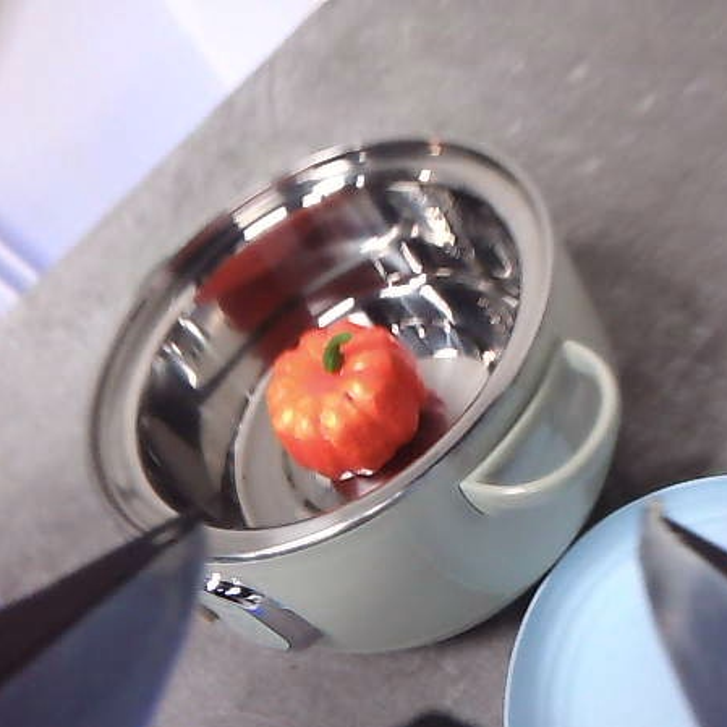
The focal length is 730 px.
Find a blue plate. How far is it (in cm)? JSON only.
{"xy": [596, 705], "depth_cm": 31.6}
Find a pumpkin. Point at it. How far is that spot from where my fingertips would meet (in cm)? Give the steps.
Where the fingertips would meet: pixel (423, 527), depth ≈ 13.4 cm
Pumpkin: pixel (344, 389), depth ≈ 33.9 cm
Forward = object depth − fingertip depth = 33.9 − 13.4 = 20.5 cm
Right of the fingertips ≈ -3.7 cm
Down from the fingertips ≈ -2.5 cm
Straight-line distance = √(forward² + right² + down²) = √(20.5² + (-3.7)² + (-2.5)²) = 21.0 cm
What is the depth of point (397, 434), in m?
0.342
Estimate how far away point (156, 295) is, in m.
0.381
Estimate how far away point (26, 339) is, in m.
0.708
